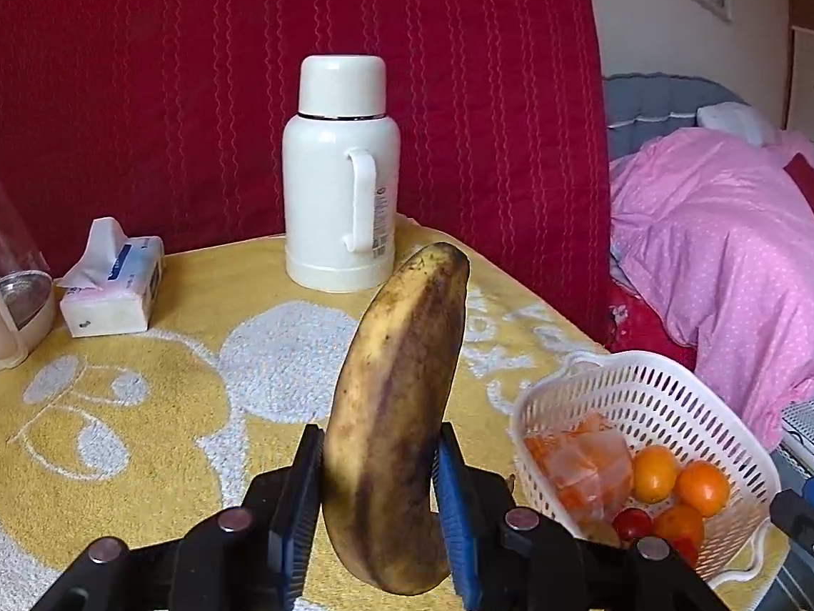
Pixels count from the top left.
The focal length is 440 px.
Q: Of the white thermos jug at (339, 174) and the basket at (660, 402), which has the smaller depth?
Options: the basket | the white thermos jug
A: the basket
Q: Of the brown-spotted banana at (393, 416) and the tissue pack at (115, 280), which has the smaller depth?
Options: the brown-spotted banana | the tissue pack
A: the brown-spotted banana
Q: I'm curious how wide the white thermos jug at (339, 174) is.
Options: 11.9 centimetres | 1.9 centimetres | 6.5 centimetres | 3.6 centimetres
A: 11.9 centimetres
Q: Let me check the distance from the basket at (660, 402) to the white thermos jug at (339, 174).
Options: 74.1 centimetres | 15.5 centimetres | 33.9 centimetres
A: 33.9 centimetres
